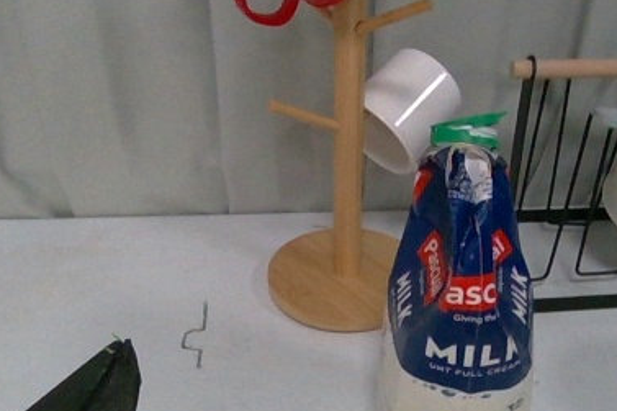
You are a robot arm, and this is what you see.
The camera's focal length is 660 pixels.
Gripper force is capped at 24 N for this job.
Report the depth value at the milk located at <457, 349>. In m, please. A rough figure will do.
~0.27m.
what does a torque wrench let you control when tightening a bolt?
The tightening torque applied.
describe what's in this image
A milk package stands on a white surface in front of a wooden mug tree holding a white mug, with part of a black wire rack at the right and a dark gripper tip at the lower left.
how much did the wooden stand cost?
Can't tell from the photo.
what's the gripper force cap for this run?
The cap is 24 N.
Side offset from my fingertips to the milk located at <457, 349> in m? A rough figure will do.
0.04m right.
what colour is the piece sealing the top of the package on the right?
It's green.
